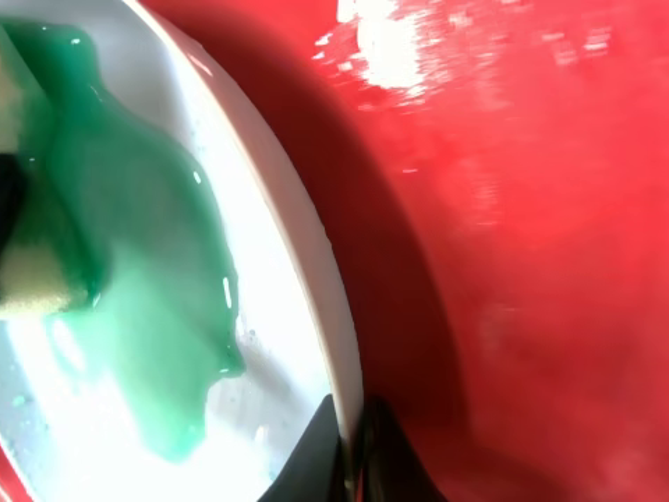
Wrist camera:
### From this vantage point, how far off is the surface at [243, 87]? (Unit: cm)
9.9

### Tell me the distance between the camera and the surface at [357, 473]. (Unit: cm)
7.7

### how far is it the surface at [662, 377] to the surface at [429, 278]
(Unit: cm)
4.0

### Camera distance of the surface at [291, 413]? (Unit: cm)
10.5

